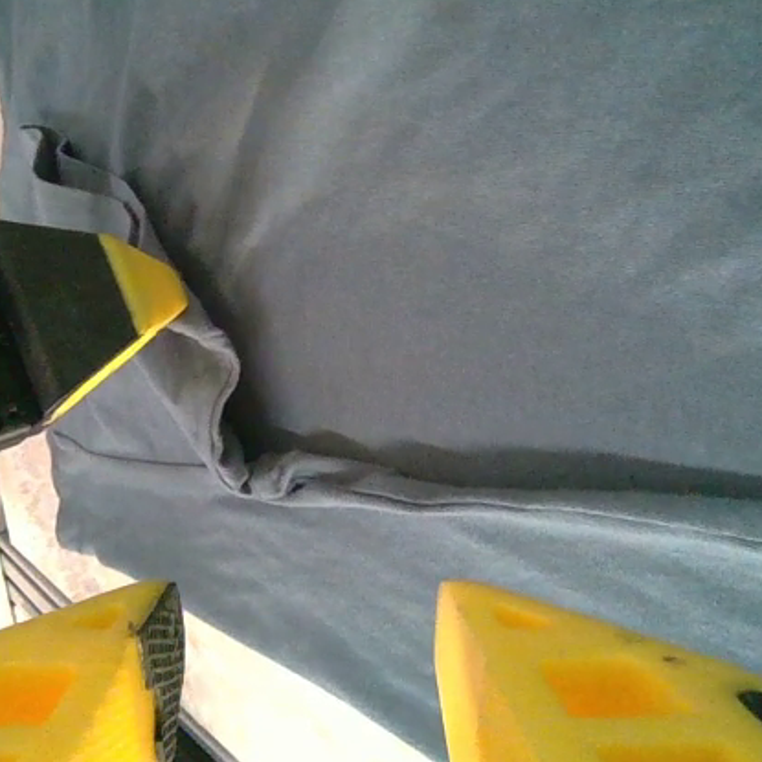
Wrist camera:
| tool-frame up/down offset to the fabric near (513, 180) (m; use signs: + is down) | -0.030 |
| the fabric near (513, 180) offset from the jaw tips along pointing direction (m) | 0.112 |
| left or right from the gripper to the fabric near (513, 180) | right |
